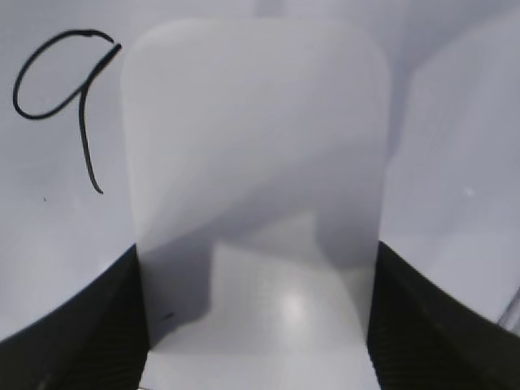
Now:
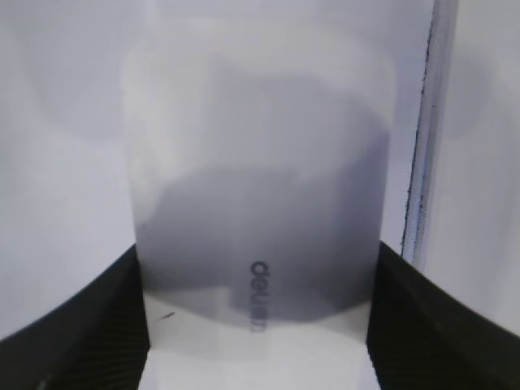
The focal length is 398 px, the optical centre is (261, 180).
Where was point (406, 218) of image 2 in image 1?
out of view
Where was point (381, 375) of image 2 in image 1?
on the gripper
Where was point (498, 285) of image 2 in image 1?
out of view
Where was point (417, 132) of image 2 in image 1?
out of view
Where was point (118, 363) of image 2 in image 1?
on the gripper
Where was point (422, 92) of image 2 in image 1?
out of view
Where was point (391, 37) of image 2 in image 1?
out of view
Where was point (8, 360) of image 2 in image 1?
on the gripper
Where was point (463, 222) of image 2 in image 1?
out of view
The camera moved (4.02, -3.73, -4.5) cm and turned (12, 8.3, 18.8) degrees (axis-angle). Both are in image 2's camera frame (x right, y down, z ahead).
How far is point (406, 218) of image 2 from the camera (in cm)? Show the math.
In image 1: out of view, so can't triangulate
Estimated depth ~ 30.5 cm
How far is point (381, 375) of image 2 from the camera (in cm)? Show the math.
In image 1: it moves with the camera, so can't triangulate
Estimated depth ~ 10.0 cm
